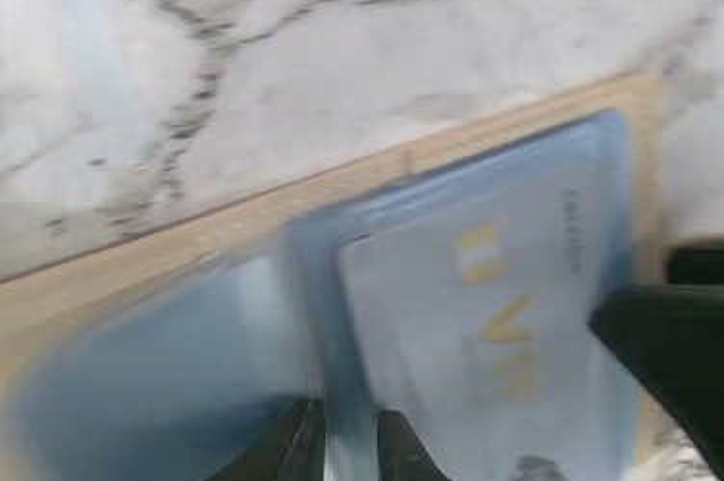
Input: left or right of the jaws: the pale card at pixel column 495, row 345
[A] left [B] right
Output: B
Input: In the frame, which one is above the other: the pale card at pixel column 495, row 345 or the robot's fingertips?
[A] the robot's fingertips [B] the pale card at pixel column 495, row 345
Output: B
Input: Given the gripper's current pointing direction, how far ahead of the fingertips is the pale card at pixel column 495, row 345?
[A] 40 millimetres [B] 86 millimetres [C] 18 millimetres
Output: C
